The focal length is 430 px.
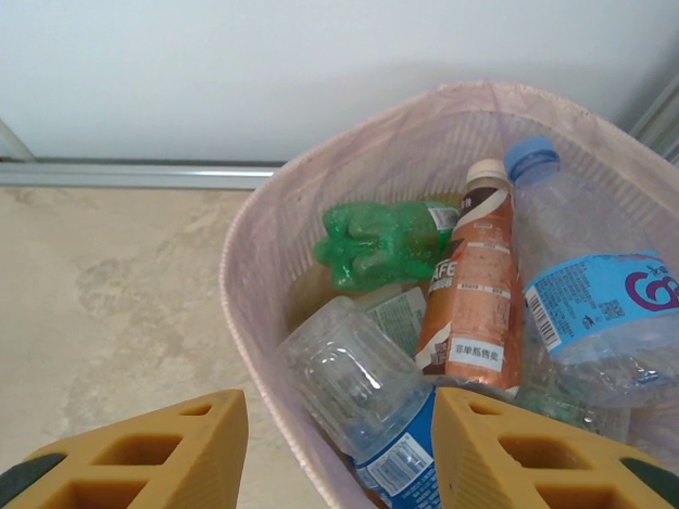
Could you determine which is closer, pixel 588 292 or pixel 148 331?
pixel 588 292

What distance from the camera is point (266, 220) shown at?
9.59 inches

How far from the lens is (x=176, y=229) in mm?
578

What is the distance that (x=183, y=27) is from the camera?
1.646ft

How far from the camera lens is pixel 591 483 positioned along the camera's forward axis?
58mm

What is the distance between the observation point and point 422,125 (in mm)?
281

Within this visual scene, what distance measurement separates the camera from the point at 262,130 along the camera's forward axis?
641 millimetres

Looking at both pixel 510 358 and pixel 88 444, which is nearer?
pixel 88 444

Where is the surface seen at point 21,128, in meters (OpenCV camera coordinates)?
(-0.505, -0.200, 0.670)

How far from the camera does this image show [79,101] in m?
0.612

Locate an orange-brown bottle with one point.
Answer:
(476, 306)

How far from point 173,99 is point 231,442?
0.612 meters

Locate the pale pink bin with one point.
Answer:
[237, 289]

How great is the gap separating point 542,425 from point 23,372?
585mm

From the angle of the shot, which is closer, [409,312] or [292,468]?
[409,312]

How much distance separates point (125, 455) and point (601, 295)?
195 millimetres

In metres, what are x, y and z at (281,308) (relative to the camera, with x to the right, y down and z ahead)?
(-0.039, 0.037, 0.289)

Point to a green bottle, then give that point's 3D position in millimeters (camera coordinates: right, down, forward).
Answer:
(378, 243), at (24, -7, 267)

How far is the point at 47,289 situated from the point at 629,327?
0.610 metres

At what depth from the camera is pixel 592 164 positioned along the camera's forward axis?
0.269m
